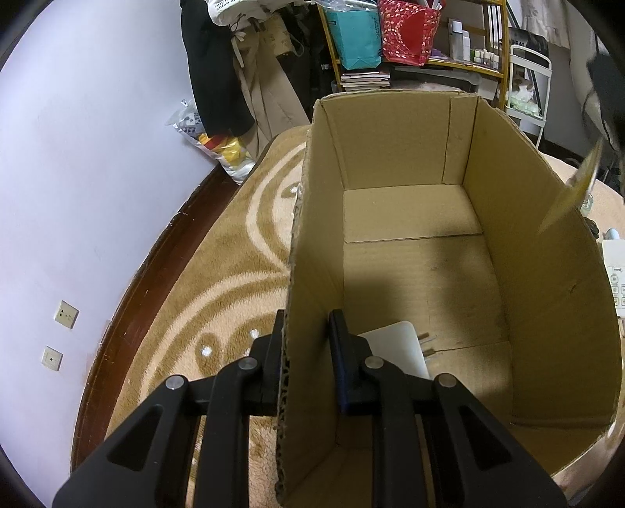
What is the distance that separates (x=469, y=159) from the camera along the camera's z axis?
0.18 meters

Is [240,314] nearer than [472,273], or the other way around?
[472,273]

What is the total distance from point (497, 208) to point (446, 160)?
72 millimetres

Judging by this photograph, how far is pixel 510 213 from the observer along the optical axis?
0.425ft

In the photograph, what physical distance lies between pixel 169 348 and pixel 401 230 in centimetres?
26.0

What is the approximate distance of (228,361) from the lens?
0.625 feet

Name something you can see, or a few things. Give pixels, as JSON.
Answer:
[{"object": "lilac wall", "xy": [78, 156]}, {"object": "open brown corrugated cardboard box", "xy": [539, 273]}]

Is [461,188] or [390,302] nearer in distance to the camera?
[390,302]

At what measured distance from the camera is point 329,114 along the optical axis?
17.1 centimetres

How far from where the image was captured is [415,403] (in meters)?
0.06

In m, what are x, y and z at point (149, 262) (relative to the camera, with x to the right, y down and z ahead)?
(-0.671, 0.030, 0.853)

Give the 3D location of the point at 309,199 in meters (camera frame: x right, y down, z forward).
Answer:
(0.000, -0.027, 0.114)

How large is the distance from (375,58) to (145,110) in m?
0.87

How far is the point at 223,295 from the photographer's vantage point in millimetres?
234

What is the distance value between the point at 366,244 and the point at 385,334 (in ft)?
0.28

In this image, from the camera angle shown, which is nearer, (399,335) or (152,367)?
(399,335)

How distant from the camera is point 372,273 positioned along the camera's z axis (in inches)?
7.44

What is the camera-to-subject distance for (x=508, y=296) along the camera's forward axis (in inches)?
5.41
